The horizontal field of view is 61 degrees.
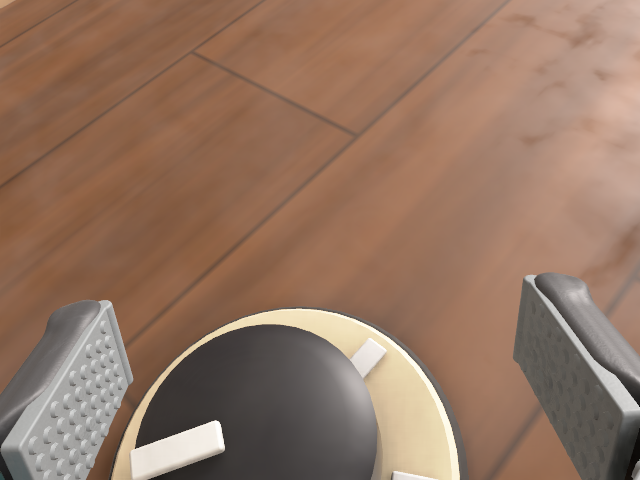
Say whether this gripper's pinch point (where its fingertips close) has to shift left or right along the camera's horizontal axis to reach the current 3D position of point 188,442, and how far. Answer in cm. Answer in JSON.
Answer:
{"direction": "left", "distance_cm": 3.3}

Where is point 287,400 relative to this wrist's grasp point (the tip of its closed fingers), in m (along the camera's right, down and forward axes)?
(-0.008, 0.021, 0.009)

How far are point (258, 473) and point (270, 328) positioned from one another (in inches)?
1.63

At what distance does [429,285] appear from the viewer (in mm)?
204

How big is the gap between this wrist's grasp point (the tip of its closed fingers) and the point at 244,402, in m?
0.032

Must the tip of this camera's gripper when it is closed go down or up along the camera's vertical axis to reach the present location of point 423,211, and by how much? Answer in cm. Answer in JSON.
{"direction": "up", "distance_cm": 3.3}

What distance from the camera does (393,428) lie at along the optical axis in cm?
16.6

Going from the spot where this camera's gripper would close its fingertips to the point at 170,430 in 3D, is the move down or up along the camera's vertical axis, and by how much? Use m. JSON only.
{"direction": "down", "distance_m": 0.029}

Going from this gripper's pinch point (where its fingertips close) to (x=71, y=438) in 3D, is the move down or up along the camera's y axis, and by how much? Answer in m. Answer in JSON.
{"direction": "down", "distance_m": 0.017}

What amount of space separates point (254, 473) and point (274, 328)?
4.1cm

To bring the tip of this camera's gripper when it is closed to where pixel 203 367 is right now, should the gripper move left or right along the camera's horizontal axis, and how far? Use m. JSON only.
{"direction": "left", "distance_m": 0.033}

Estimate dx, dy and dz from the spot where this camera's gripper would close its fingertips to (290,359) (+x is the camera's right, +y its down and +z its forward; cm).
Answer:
(-0.8, 1.2, 1.6)

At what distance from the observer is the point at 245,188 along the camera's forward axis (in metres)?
0.250

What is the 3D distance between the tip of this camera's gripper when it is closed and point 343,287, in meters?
0.076

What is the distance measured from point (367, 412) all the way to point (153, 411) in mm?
59

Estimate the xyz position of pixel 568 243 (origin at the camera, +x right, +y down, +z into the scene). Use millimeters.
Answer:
(93, 1, 205)

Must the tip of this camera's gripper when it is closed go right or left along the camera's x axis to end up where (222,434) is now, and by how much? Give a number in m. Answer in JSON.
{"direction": "left", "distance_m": 0.025}

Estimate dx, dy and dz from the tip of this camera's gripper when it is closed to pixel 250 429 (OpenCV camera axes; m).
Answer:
(-0.018, 0.028, 0.006)

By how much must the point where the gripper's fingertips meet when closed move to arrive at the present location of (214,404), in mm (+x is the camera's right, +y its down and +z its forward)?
(-28, 23, 12)

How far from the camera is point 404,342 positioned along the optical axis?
0.192 meters
